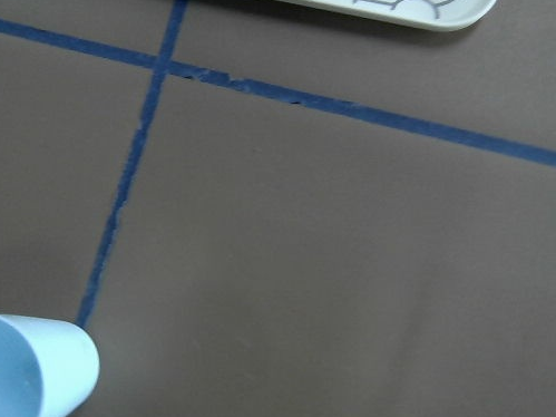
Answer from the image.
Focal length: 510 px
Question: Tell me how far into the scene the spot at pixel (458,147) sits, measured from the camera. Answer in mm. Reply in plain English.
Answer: Roughly 329 millimeters from the viewpoint.

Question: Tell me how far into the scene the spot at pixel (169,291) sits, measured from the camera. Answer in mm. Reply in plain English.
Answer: Roughly 334 millimeters from the viewpoint.

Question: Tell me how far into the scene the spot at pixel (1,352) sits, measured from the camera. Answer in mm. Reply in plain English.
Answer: Roughly 317 millimeters from the viewpoint.

